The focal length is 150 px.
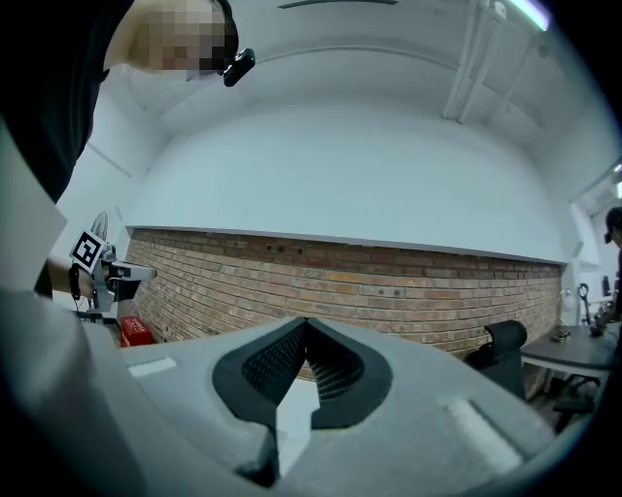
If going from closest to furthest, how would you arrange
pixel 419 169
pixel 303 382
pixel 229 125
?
pixel 303 382 → pixel 419 169 → pixel 229 125

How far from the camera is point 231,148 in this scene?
3.203 feet

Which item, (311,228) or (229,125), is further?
(229,125)

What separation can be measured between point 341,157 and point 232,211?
0.72 metres

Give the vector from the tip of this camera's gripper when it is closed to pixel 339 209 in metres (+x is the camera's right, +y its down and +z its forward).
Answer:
(0.151, -0.239, 0.581)

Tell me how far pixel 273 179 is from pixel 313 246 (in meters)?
0.47

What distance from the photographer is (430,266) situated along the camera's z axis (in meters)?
0.65

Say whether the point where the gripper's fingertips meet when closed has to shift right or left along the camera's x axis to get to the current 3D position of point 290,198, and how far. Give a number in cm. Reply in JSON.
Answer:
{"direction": "left", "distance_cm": 9.9}

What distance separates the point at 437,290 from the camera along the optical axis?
60.8 cm

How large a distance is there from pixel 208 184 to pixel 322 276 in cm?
104.1

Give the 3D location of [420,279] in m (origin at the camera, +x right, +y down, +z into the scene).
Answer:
(0.572, 0.164, 0.646)

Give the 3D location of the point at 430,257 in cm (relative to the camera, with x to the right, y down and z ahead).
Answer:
(64.8, 5.6, 66.0)

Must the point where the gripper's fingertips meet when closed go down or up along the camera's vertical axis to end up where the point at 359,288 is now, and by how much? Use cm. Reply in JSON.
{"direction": "down", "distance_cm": 15.5}

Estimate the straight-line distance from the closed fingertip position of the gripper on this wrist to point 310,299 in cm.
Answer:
65.8

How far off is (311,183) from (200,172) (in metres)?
0.99

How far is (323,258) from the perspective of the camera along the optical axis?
2.536ft

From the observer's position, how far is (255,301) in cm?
77.9

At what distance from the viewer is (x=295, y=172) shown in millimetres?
801

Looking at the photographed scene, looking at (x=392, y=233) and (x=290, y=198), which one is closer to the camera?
(x=392, y=233)

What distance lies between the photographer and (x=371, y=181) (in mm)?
701

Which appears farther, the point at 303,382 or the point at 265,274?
the point at 265,274

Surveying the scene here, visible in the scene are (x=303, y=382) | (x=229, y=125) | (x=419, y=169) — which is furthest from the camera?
(x=229, y=125)

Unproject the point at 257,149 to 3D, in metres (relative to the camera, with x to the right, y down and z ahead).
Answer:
(-0.384, -0.711, 0.917)

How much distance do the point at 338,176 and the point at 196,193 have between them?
41.02 inches

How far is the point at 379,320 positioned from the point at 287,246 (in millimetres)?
629

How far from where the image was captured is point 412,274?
66.1 cm

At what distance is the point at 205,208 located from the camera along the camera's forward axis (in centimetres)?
86.5
